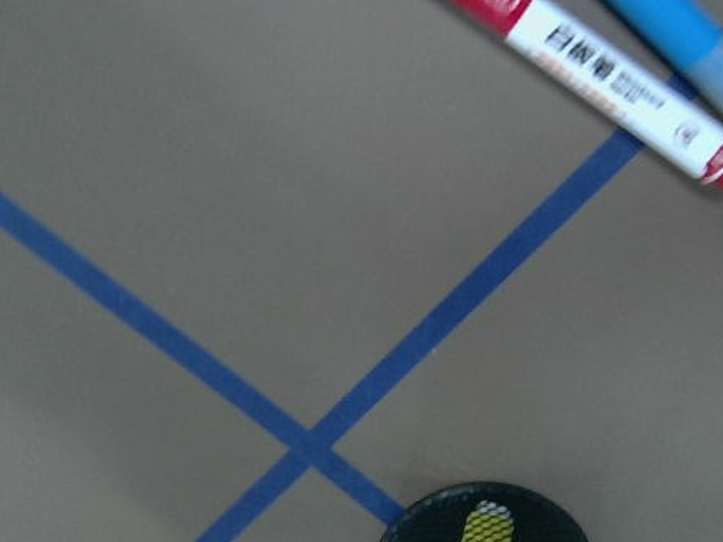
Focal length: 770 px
Input: Please report the distance between the lens and the point at [591, 241].
Output: The photo places the point at [591, 241] at a depth of 24.3cm.
Input: depth from camera for the point at [634, 469]
Output: Seen from the camera, the point at [634, 469] lies at a depth of 26.5cm.
Input: Does the point at [138, 322] lie beyond 40cm of the camera? (yes/no)
Output: no
Input: i need the depth for the point at [83, 332]
Output: From the viewpoint of this photo, the point at [83, 332] is 26.2cm away.
Input: camera to the point at [551, 294] distance pls
Output: The depth of the point at [551, 294] is 24.8cm.
Input: How far back from the lens is the point at [272, 266]?
Output: The camera is separated from the point at [272, 266] by 25.1cm.
